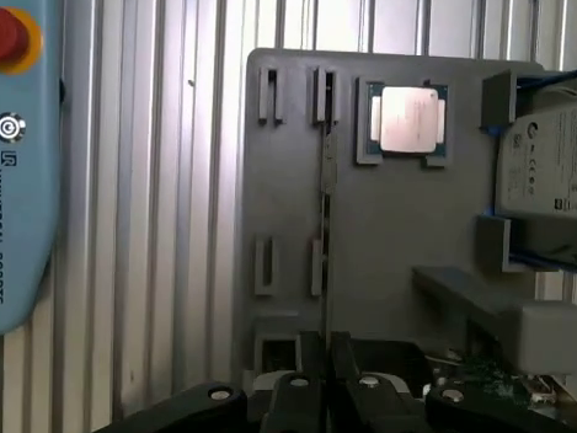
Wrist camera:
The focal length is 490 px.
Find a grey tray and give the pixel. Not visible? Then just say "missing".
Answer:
411,230
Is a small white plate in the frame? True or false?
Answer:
False.
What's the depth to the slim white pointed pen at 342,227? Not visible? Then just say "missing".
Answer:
missing
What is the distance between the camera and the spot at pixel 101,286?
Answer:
~0.327m.
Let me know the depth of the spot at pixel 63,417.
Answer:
~0.332m.
